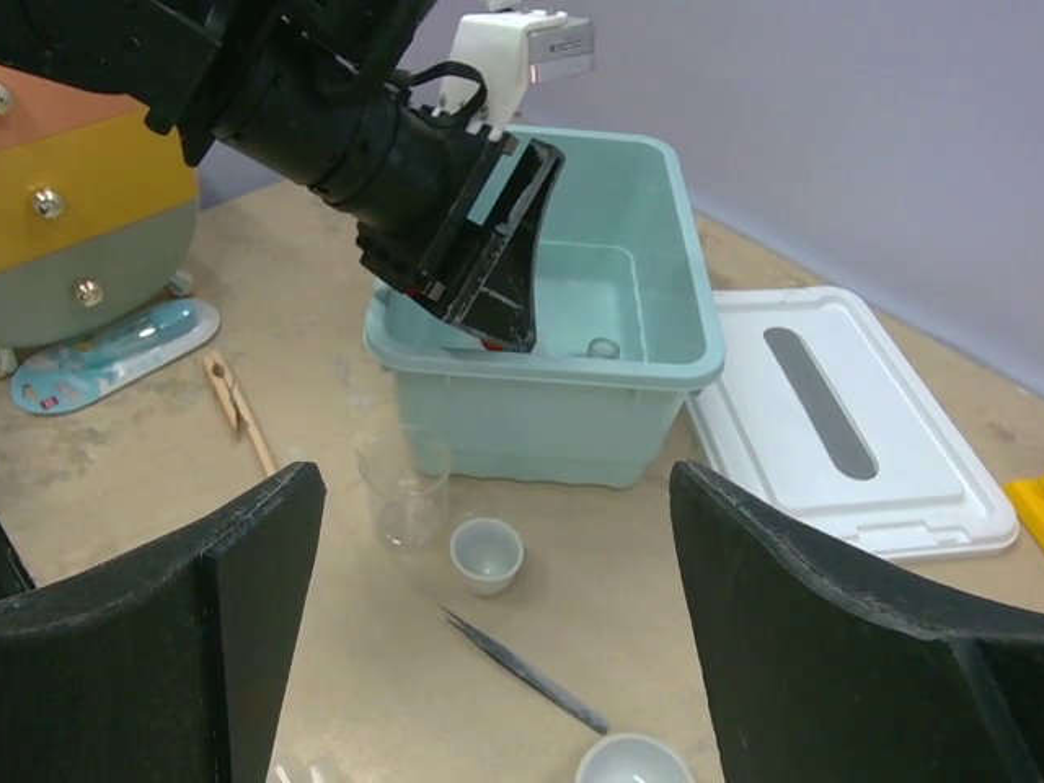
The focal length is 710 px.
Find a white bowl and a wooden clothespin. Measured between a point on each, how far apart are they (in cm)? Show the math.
White bowl: pixel (486, 545), depth ~ 45.7 cm
Wooden clothespin: pixel (237, 411), depth ~ 54.4 cm
Difference in the image plane ~ 21.2 cm
Depth difference = 54.4 - 45.7 = 8.7 cm
Straight-line distance = sqrt(difference in the image plane**2 + depth difference**2) = sqrt(21.2**2 + 8.7**2) = 22.9 cm
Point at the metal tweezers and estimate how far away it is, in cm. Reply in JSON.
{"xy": [496, 651], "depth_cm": 43.3}
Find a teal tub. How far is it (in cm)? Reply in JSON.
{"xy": [553, 415], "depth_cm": 44.4}
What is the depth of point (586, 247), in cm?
66.0
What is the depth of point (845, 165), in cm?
67.5
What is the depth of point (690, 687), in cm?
42.7
